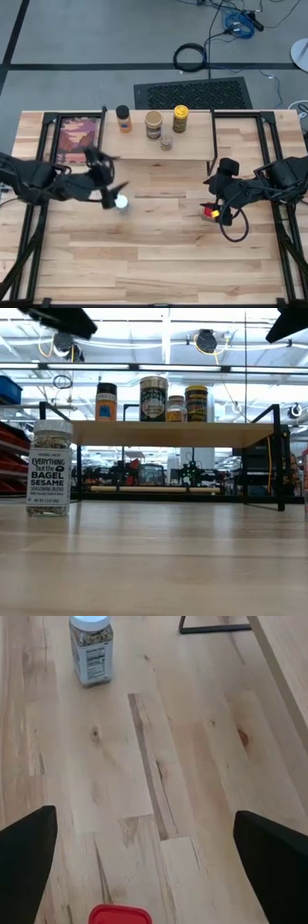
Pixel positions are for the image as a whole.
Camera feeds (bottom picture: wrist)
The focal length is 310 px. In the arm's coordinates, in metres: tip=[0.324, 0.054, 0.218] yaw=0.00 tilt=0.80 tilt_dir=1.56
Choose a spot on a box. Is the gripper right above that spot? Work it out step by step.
Box: pixel (119, 921)
Spot straight below the gripper: (125, 881)
Error right in the image ~ -0.007 m
Error up in the image ~ -0.035 m
Image right, in the arm's axes = (cos(yaw), sin(yaw)) = (cos(0.00), sin(0.00)) = (1.000, 0.000)
Image up, in the arm's axes = (-sin(yaw), cos(yaw)) = (0.000, 1.000)
Move = error right * image right + error up * image up = -0.007 * (1.000, 0.000) + (-0.035) * (0.000, 1.000) = (-0.007, -0.035) m
Target = tip + move = (0.324, 0.054) + (-0.007, -0.035) = (0.317, 0.019) m
Length of the move = sqrt((-0.007)**2 + (-0.035)**2) = 0.036 m
Lined up (within 0.02 m)? 0.036 >= 0.02, so no
